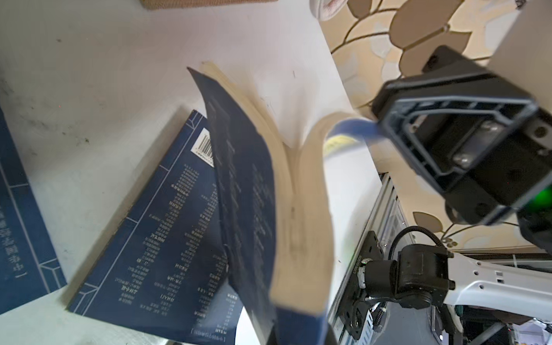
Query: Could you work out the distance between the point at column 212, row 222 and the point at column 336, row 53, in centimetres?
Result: about 52.1 cm
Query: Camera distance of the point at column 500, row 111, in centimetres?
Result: about 14.4 cm
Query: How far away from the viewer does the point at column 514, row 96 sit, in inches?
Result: about 5.4 in
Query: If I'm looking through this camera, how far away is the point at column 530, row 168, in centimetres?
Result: about 14.5 cm
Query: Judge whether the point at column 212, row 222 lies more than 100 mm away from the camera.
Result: yes
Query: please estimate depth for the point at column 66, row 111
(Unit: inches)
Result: about 8.5 in
